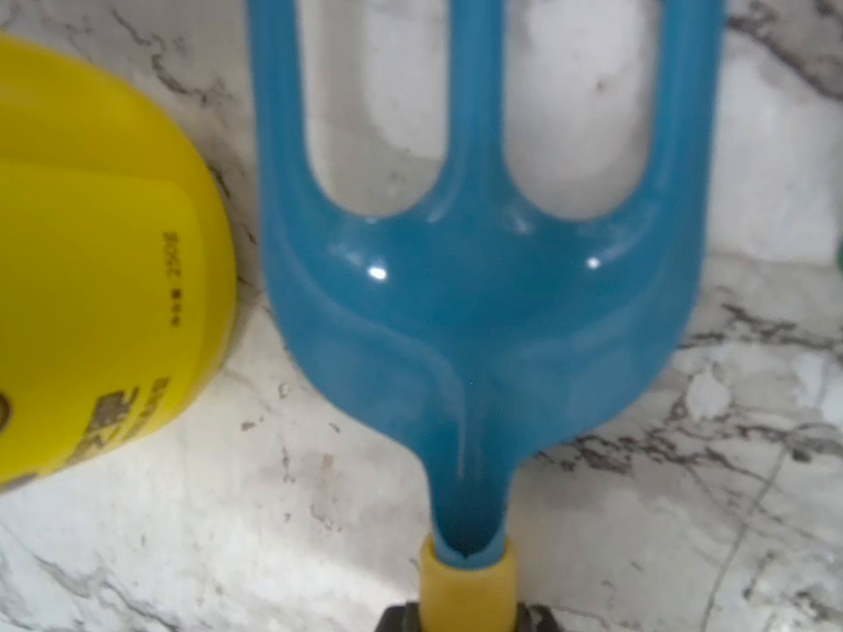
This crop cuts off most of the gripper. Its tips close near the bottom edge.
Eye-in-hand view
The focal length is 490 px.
To line the gripper up with the yellow container at [18, 246], it needs to move 6 centimetres left.
The camera is separated from the yellow container at [18, 246] by 6 centimetres.
To face the yellow container at [18, 246] head-on, the arm should shift in its camera frame up.
